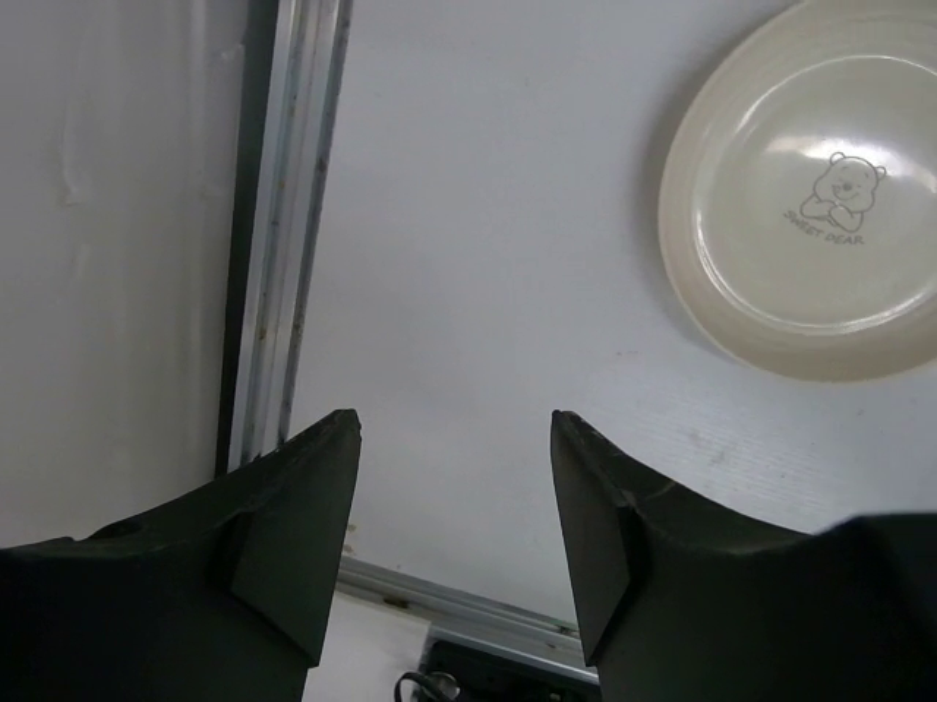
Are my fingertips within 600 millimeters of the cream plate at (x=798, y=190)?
Yes.
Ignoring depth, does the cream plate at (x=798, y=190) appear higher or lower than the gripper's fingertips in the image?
Higher.
